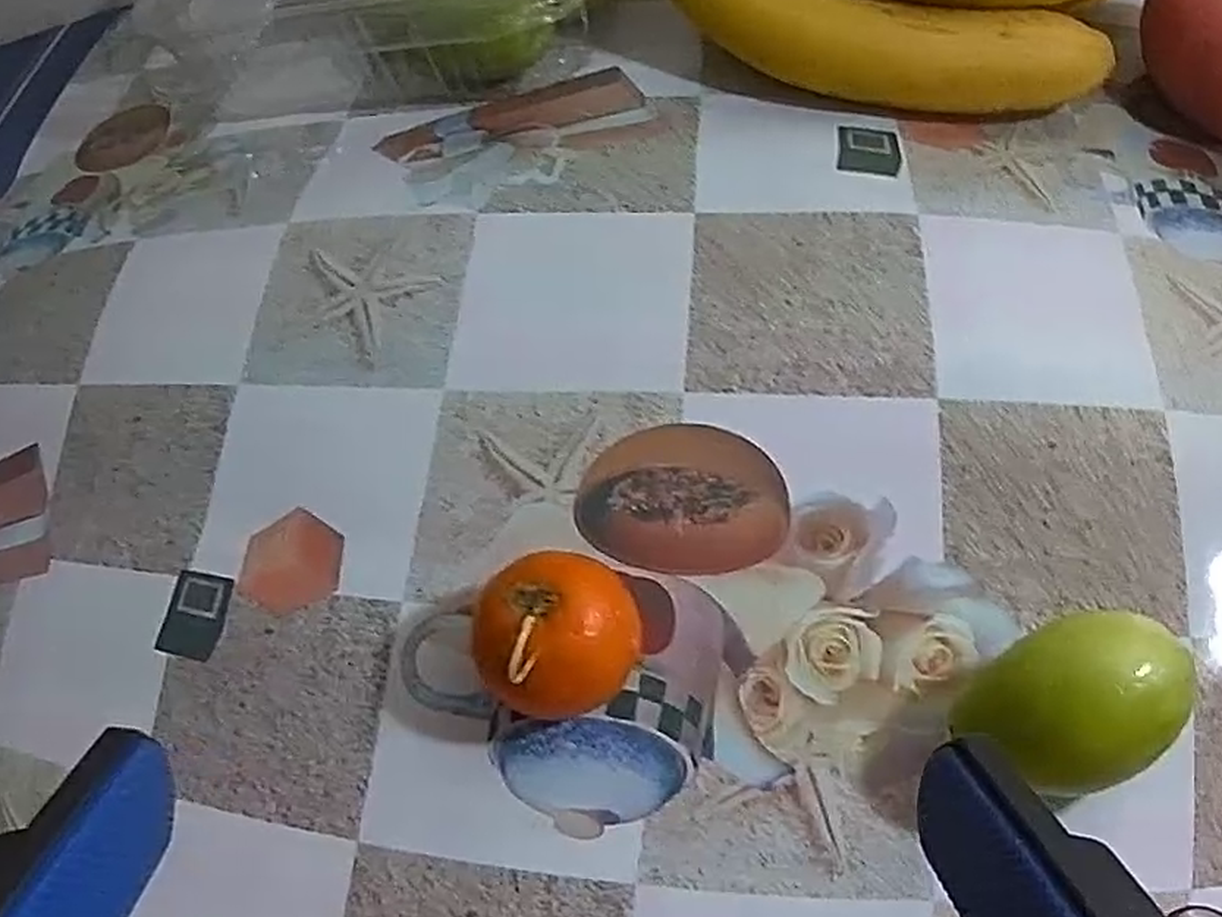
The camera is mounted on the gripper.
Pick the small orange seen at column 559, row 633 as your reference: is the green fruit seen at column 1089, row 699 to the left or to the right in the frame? right
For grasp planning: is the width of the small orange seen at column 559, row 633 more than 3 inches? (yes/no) no
